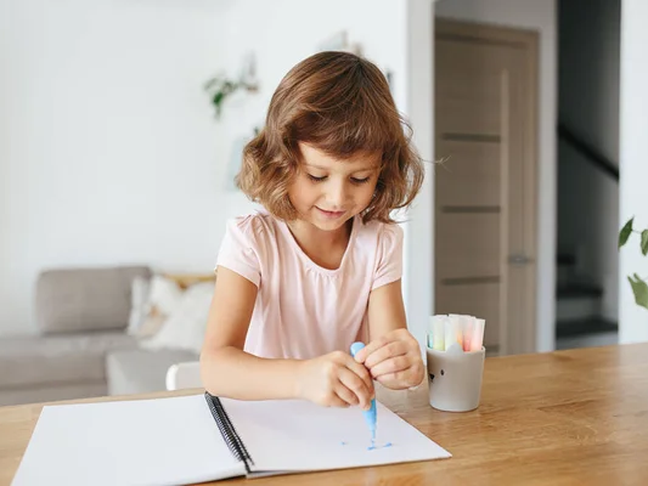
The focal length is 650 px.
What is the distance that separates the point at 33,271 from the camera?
13.7 feet

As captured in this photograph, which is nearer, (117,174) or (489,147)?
(489,147)

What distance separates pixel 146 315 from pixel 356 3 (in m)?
2.18

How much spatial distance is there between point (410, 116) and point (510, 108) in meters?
1.00

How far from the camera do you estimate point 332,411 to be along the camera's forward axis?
91cm

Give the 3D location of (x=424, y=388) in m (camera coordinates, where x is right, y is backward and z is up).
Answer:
(0.16, -1.05, -0.23)

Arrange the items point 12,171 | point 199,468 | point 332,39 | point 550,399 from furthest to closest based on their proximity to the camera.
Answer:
point 12,171 > point 332,39 > point 550,399 > point 199,468

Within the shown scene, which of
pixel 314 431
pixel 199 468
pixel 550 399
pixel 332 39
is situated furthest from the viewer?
pixel 332 39

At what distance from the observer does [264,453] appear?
744 millimetres

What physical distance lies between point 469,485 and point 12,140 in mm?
4108

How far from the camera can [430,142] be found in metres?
2.59

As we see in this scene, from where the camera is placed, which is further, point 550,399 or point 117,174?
point 117,174

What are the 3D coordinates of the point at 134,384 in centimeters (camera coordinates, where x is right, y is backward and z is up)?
(-83, -284, -62)

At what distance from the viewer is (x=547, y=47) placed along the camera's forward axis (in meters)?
3.27

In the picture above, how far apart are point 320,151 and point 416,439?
17.0 inches

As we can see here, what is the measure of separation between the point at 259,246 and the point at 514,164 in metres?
2.49

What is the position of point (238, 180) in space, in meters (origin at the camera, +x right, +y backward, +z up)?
(-0.16, -1.19, 0.11)

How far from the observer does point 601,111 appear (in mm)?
3856

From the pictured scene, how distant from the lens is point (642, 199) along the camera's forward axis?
1595 millimetres

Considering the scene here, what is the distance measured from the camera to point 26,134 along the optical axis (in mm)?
4114

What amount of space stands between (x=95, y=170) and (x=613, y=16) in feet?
10.9

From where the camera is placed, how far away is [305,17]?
3.31 meters
